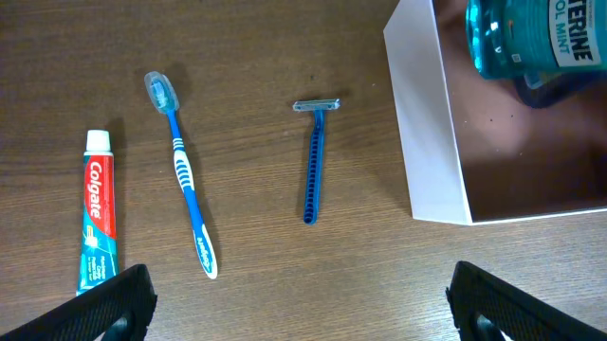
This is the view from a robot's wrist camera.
### Tell me the distance between the camera and point 78,214.
1. 71.1 centimetres 2. 27.4 centimetres 3. 44.1 centimetres 4. 114.5 centimetres
2

### How far is point 416,153 away from point 211,261?
1. 3.5 centimetres 2. 11.2 centimetres 3. 19.9 centimetres 4. 6.3 centimetres
3

### Find the depth of point 416,153.
1. 26.0 centimetres 2. 44.8 centimetres 3. 77.0 centimetres
1

### depth of point 151,266
1. 13.3 centimetres 2. 27.2 centimetres 3. 6.5 centimetres
2

### How far back from the lens is point 415,302?
1. 58.9 centimetres 2. 28.1 centimetres
2

### Estimate depth: point 354,271.
1. 52.3 centimetres 2. 28.1 centimetres
2

